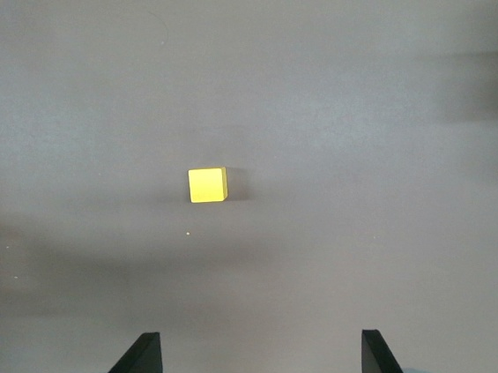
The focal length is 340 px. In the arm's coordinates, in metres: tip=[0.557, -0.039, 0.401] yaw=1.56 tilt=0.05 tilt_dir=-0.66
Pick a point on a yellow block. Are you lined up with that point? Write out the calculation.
Yellow block: pixel (208, 182)
Where the gripper would land: (283, 210)
Gap right in the picture ≈ -0.109 m
Gap up in the picture ≈ 0.050 m
Picture right, in the arm's axes = (cos(yaw), sin(yaw)) = (cos(1.56), sin(1.56)) = (0.011, 1.000)
Picture up, in the arm's axes = (-sin(yaw), cos(yaw)) = (-1.000, 0.011)
Move = gap right · picture right + gap up · picture up = -0.109 · (0.011, 1.000) + 0.050 · (-1.000, 0.011) = (-0.051, -0.108) m
New position = tip + move = (0.557, -0.039) + (-0.051, -0.108) = (0.506, -0.147) m
Length of the move = √((-0.051)² + (-0.108)²) = 0.119 m
Lined up (within 0.02 m)? 0.119 ≥ 0.02, so no
